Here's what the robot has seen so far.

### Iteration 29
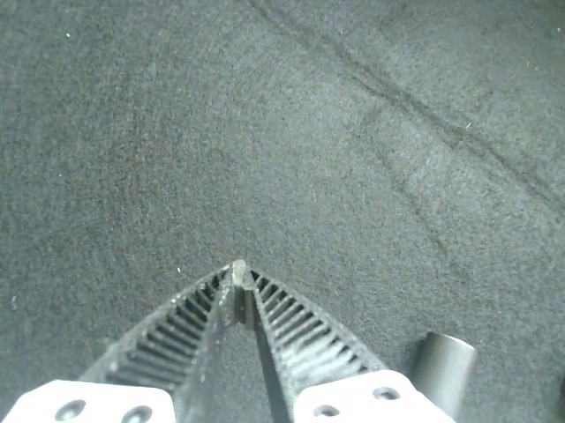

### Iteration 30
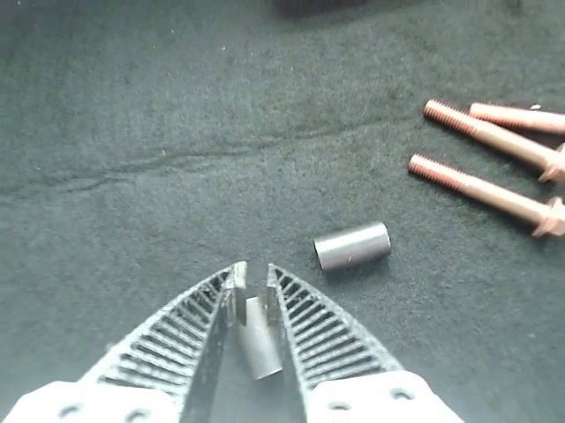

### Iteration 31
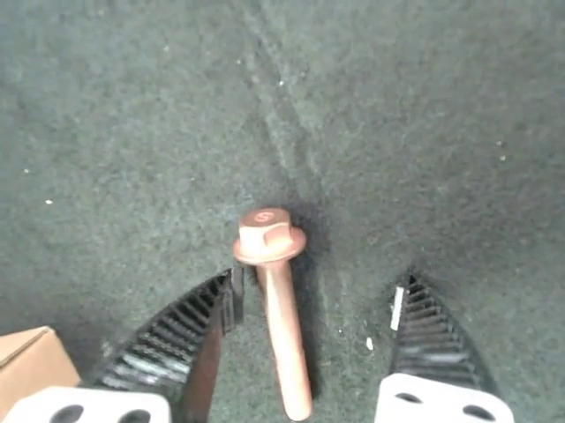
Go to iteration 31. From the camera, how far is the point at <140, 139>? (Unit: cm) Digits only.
13.3
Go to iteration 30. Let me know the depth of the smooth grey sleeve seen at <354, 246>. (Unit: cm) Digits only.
18.4
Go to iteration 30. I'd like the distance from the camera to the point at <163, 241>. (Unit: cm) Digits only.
20.6
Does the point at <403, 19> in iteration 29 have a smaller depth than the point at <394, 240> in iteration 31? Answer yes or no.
No
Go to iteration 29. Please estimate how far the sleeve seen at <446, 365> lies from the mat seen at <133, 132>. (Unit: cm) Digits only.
14.8
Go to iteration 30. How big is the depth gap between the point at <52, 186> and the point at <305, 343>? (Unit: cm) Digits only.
13.0
